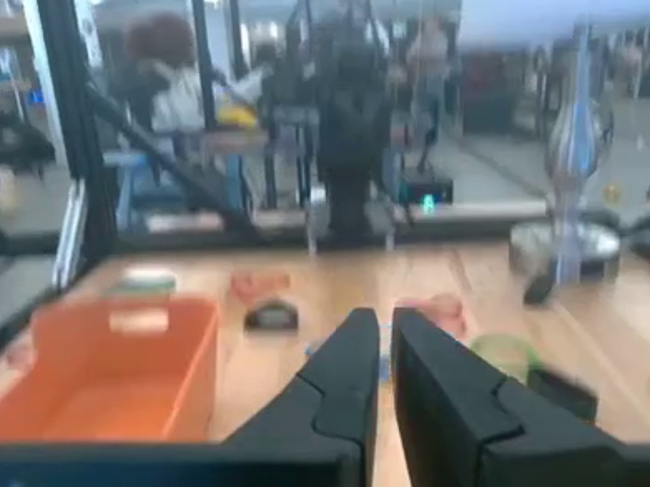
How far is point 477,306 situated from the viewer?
578mm

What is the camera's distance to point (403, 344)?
0.311 ft

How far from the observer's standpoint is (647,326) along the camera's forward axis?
520 mm

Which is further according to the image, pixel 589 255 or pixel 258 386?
pixel 589 255

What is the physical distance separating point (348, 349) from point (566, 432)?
0.036 meters

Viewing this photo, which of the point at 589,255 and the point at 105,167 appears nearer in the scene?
the point at 589,255

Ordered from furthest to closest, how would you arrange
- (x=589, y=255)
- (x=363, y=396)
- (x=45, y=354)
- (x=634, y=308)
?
(x=589, y=255)
(x=634, y=308)
(x=45, y=354)
(x=363, y=396)

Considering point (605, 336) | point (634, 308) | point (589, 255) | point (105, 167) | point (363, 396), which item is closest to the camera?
point (363, 396)

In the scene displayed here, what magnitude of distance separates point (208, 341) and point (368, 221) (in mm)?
428

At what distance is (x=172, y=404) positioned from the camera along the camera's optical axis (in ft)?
1.378

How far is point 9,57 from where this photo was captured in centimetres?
339.4

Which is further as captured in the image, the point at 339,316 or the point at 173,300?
the point at 339,316

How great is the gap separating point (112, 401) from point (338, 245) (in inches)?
16.44

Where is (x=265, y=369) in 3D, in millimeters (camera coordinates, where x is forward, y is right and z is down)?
(475, -52, 111)

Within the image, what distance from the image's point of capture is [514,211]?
0.821 m

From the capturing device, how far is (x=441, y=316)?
55.8 centimetres

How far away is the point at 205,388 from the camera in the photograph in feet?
1.224

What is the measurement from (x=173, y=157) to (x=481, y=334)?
478mm

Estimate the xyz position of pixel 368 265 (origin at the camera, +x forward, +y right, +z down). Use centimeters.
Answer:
(71.6, 5.8, 2.9)

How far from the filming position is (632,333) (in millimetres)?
507

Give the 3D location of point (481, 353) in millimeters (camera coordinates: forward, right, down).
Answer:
(485, 142, 100)

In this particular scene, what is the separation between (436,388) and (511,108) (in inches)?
135.52
